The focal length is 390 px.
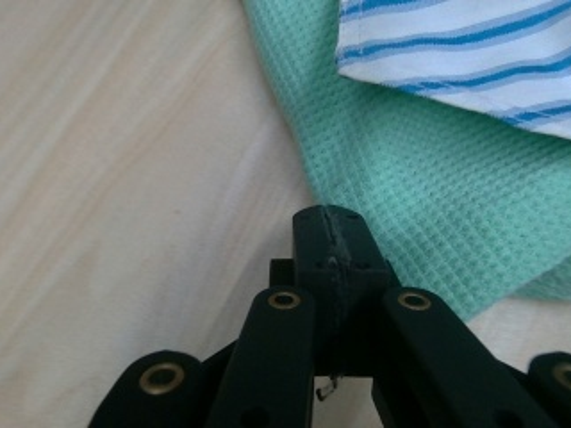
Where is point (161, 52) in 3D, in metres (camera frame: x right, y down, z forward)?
(-0.043, -0.057, 0.135)

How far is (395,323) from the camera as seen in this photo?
2.57 inches

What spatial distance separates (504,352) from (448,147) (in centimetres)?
5.8

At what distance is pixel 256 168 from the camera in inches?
4.79

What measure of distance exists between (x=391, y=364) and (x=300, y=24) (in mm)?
110

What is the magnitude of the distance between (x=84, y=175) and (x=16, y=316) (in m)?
0.047

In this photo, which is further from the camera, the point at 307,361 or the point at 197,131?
the point at 197,131

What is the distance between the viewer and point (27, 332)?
0.115m

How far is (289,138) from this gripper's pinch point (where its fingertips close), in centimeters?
3.3

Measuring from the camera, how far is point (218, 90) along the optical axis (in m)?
0.130

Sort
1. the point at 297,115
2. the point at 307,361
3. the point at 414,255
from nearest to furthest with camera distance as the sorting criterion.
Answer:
the point at 307,361
the point at 414,255
the point at 297,115

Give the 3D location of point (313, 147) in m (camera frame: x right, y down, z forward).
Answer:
(0.007, -0.018, 0.104)

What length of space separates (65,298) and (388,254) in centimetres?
9.6

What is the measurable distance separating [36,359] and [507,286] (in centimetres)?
13.0

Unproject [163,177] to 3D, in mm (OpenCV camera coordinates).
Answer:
(-39, -12, 124)

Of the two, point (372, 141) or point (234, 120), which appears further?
point (234, 120)

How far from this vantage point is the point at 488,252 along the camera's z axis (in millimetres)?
87

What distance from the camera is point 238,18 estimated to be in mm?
136

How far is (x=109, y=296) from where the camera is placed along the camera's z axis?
0.116m

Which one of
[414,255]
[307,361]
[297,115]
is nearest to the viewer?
[307,361]

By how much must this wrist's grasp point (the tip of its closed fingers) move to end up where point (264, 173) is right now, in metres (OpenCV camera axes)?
(-0.018, -0.019, 0.009)

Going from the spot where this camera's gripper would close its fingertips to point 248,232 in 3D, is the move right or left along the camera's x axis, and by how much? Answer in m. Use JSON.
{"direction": "left", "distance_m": 0.023}

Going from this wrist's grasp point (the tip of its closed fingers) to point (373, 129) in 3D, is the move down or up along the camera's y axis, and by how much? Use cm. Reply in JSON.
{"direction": "up", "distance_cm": 2.8}

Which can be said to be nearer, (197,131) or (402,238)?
(402,238)

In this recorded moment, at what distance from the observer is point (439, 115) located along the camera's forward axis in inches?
3.92

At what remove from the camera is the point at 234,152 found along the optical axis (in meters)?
0.124

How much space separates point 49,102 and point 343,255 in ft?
0.389
